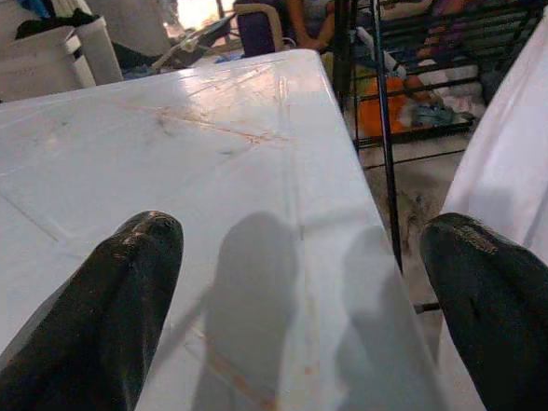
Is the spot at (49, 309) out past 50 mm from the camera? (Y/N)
Y
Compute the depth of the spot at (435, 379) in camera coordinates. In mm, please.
The distance from the camera to the spot at (435, 379) is 97 mm.
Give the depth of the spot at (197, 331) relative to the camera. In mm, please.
In this image, the depth of the spot at (197, 331) is roughly 124 mm.
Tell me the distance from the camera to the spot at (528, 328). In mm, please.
The distance from the camera to the spot at (528, 328) comes out to 63 mm.
